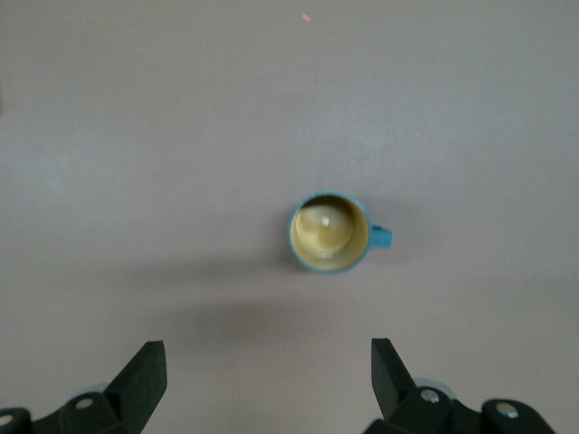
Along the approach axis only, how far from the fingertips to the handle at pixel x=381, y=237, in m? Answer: 0.188
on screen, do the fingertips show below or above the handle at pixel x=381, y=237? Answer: below
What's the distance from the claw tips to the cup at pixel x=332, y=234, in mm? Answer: 278
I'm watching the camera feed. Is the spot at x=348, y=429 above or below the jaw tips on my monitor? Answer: below
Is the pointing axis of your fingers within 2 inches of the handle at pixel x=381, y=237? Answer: no
